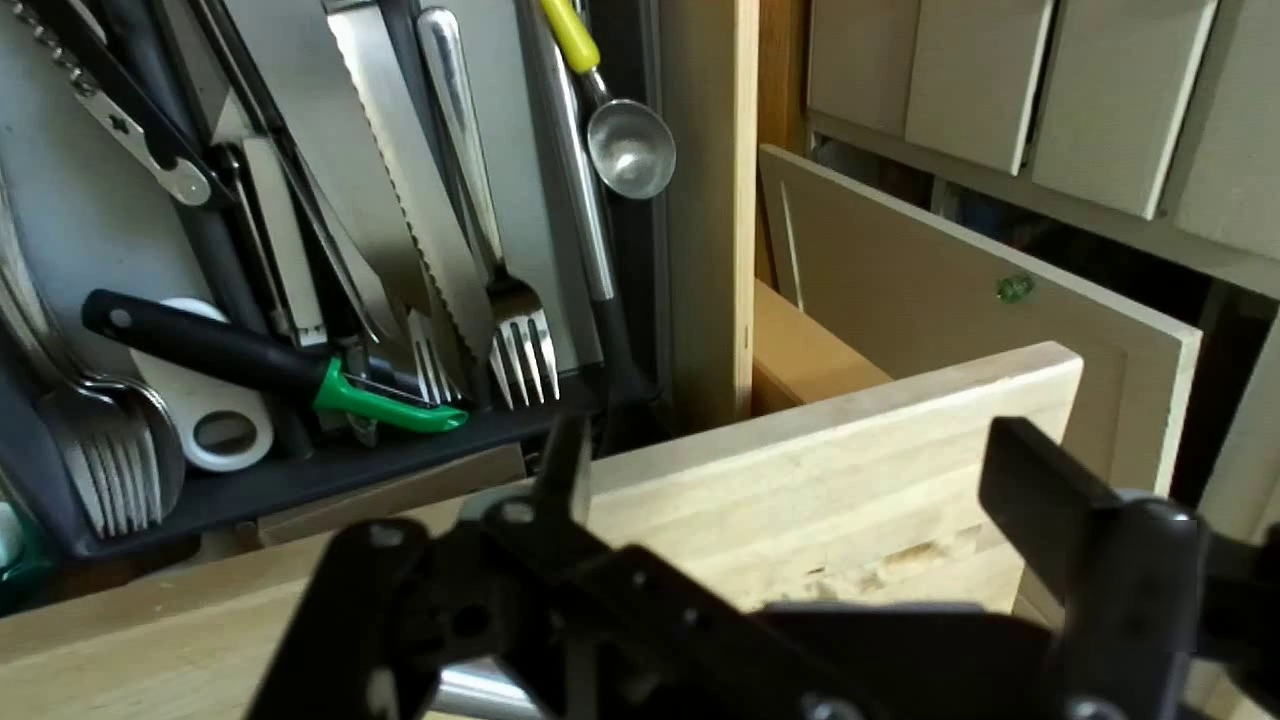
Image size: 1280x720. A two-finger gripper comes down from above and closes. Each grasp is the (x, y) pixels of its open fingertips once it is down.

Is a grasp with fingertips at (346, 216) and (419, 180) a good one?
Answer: No

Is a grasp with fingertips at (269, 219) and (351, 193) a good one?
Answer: Yes

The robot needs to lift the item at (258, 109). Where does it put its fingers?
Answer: [[288, 220], [338, 203]]

